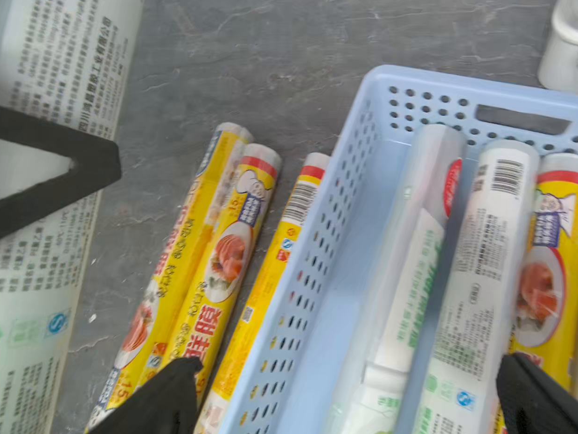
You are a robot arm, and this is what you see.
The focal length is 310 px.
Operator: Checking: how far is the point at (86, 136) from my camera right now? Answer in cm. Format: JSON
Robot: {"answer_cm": 13.7}
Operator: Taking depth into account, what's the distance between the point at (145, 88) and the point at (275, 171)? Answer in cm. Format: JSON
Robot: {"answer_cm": 27.2}
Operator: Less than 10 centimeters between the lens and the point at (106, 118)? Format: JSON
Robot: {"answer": false}
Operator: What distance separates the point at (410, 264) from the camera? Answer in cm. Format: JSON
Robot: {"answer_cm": 23.2}
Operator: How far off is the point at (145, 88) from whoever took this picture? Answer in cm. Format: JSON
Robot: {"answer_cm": 48.6}
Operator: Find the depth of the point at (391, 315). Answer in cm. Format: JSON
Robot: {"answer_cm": 22.6}
